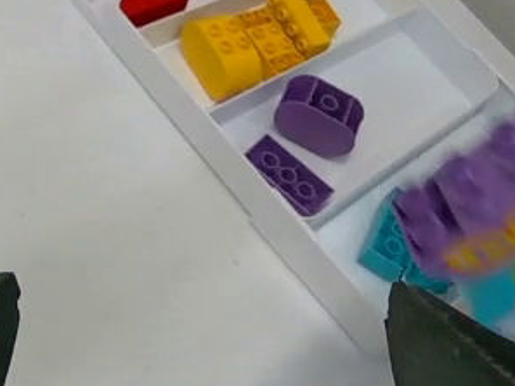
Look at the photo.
- Would choosing the yellow brick near column 219, row 52 be an error if the request was for whichever of the yellow brick near column 219, row 52 and the purple lego near column 319, row 116 is further left in the image?
= no
- If you walked around to the far side and faced the camera, would the yellow brick near column 219, row 52 be on your left or right relative to the purple lego near column 319, row 116?
= right
- Is the right half of the image free of the part of the white tray near column 420, row 82?
= no
